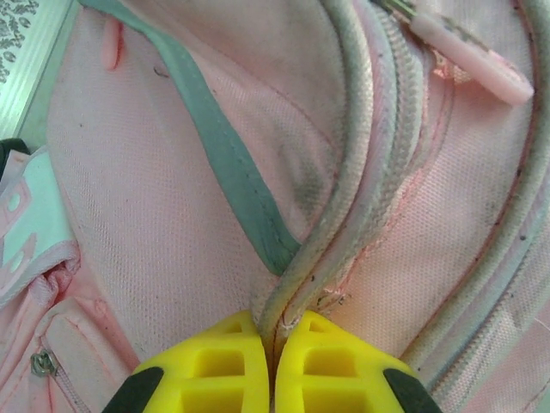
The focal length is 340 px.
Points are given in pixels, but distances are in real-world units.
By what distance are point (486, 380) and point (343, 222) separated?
5.6cm

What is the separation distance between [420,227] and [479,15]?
0.06m

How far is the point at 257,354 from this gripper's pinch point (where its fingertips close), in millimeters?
26

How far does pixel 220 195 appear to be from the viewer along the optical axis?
0.362ft

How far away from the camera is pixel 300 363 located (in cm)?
6.6

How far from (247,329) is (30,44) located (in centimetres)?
61.4

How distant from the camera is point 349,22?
7.9cm

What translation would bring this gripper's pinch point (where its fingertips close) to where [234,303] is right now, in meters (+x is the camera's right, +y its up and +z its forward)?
(-0.012, 0.005, 0.011)

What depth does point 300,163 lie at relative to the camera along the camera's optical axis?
0.296ft

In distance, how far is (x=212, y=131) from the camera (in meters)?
0.10

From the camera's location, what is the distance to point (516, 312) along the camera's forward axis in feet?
0.28

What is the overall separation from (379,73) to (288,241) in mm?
47

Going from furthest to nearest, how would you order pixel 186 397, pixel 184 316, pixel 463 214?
pixel 184 316 > pixel 463 214 > pixel 186 397

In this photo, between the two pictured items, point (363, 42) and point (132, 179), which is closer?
point (363, 42)

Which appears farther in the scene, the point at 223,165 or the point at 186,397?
the point at 223,165

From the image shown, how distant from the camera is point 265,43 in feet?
0.33

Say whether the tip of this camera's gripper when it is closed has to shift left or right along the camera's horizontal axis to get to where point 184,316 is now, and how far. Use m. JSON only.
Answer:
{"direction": "left", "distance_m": 0.030}

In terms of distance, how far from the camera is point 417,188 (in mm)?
88

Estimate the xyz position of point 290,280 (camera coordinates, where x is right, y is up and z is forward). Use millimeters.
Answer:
(5, -17, 80)

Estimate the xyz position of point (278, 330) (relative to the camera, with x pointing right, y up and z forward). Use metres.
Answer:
(0.002, -0.028, 0.079)

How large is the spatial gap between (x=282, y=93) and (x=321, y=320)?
2.50 inches

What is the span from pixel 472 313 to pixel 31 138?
21.76 inches

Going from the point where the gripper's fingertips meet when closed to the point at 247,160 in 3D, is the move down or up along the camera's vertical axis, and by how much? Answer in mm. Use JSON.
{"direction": "up", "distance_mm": 49}

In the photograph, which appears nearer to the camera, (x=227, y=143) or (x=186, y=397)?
(x=186, y=397)

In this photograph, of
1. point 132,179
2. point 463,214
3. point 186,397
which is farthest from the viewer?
point 132,179

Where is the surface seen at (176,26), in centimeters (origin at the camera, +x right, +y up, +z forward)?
(-3.3, 6.6, 12.0)

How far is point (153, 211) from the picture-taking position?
127 mm
